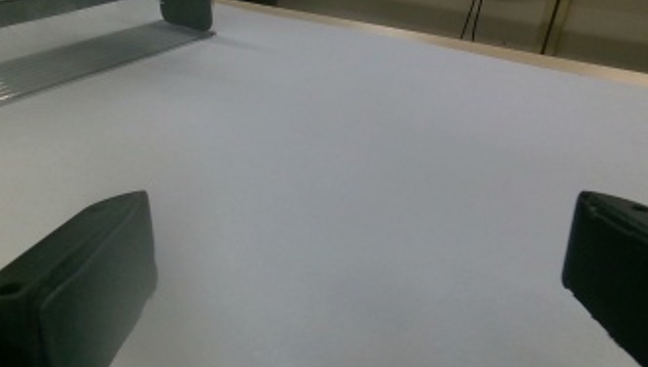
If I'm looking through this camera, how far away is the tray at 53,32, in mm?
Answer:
332 millimeters
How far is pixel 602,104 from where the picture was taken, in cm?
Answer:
32.8 centimeters
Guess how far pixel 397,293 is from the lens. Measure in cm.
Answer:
18.2 centimeters
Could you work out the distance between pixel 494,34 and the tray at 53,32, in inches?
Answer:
56.3 inches
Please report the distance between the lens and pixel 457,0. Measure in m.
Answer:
1.450 meters
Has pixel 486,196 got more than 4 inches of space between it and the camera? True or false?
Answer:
true
